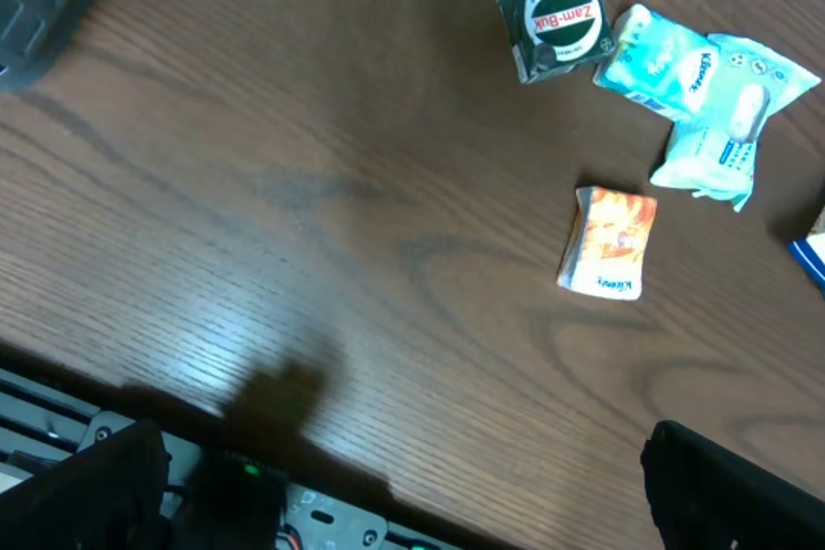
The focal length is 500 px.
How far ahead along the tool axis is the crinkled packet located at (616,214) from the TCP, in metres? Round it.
0.25 m.

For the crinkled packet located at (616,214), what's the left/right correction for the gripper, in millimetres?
Right by 145 mm.

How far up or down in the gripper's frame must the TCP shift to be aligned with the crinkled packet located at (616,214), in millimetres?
Down by 37 mm.

